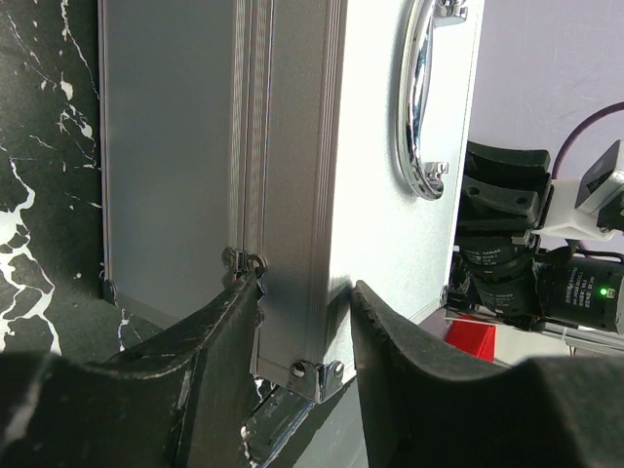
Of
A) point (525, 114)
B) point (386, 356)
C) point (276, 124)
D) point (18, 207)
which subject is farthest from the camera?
point (525, 114)

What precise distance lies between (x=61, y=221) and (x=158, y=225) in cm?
6.4

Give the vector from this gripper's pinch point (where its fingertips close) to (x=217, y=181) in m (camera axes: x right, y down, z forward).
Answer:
(-0.033, -0.041, 0.006)

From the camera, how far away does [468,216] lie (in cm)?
29.6

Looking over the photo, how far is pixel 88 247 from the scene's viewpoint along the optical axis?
21.8 centimetres

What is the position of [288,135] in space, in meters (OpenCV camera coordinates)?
(-0.006, -0.035, 0.133)

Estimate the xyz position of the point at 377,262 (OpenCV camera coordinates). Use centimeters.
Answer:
(3.1, 1.1, 16.2)

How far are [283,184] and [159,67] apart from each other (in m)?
0.087

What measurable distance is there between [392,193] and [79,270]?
17.8 centimetres

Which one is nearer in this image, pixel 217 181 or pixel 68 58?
pixel 217 181

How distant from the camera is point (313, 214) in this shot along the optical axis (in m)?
0.132

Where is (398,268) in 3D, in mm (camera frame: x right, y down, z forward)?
(44, 15, 181)

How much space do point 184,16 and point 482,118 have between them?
711mm

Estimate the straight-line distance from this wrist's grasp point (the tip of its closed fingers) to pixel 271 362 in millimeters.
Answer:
33

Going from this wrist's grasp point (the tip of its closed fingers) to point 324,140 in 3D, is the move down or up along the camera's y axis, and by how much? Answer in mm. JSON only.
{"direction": "up", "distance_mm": 51}

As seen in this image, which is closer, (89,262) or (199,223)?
(199,223)

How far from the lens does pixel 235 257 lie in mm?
153

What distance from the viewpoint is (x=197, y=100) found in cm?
15.6

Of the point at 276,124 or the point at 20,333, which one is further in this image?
the point at 20,333

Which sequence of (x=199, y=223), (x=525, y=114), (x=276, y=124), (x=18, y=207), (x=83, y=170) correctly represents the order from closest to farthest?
(x=276, y=124) < (x=199, y=223) < (x=18, y=207) < (x=83, y=170) < (x=525, y=114)

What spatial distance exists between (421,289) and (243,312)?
0.135 meters

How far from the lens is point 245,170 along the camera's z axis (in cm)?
14.5

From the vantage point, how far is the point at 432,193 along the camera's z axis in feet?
0.577

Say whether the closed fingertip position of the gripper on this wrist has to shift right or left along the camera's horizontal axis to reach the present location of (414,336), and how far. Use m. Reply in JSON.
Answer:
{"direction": "right", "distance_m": 0.027}

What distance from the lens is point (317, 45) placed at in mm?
125

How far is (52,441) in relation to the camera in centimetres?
3.0
